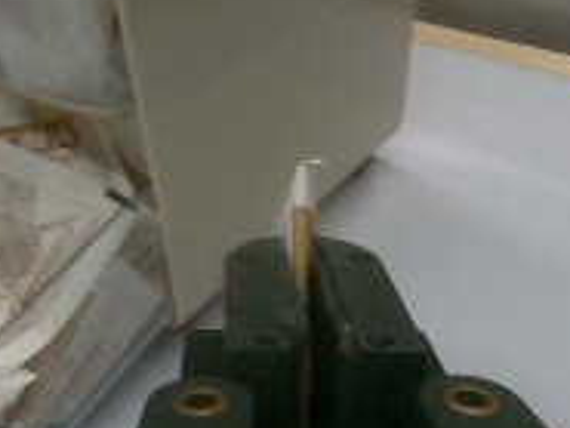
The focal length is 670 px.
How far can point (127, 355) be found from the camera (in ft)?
0.720

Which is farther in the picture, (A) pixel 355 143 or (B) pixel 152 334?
(A) pixel 355 143

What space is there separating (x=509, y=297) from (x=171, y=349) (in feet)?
0.442

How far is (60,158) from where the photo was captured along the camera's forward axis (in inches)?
9.31

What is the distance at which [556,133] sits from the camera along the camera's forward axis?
356 mm

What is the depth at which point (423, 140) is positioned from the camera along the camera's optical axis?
0.354 m

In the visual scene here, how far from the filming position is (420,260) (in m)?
0.286

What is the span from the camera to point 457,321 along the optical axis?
26.1cm

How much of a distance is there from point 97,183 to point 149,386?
83 millimetres

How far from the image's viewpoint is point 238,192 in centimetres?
23.2

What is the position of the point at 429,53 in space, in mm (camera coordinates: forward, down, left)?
(424, -98, -88)

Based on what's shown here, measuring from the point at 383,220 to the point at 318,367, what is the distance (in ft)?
0.727

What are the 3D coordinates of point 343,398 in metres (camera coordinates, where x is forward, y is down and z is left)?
(0.076, 0.021, -0.007)

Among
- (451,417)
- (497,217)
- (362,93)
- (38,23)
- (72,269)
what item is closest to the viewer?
(451,417)

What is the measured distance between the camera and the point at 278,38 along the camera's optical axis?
0.217 m

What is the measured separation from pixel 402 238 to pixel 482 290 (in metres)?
0.042

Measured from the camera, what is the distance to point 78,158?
238 millimetres

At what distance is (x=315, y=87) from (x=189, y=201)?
7.0 cm

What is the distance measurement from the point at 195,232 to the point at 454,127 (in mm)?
191

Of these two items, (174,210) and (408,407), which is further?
(174,210)

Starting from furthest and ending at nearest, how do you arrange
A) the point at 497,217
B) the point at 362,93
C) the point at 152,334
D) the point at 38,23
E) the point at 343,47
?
the point at 497,217 → the point at 362,93 → the point at 343,47 → the point at 152,334 → the point at 38,23

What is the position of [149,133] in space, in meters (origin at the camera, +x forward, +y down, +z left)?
(0.183, -0.022, 0.038)

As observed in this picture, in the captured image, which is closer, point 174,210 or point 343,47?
point 174,210
